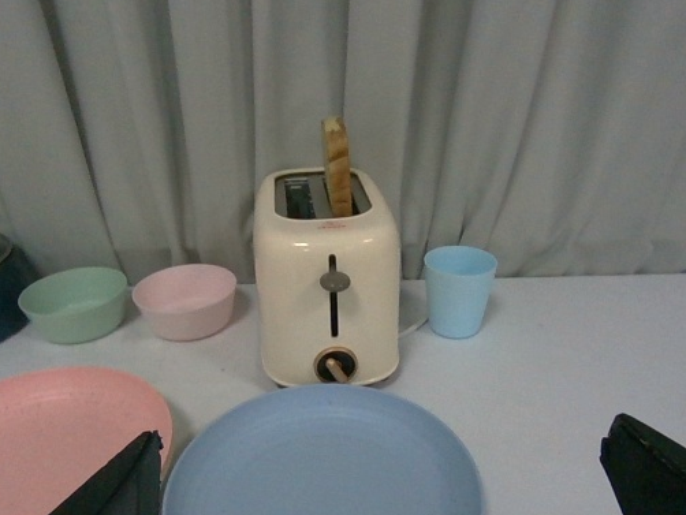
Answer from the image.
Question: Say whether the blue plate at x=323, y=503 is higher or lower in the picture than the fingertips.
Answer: lower

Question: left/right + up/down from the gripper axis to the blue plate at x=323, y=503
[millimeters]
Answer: left: 4 mm; down: 254 mm

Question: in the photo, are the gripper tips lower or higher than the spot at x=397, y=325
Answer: lower

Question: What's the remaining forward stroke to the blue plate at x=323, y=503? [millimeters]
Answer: about 202 mm

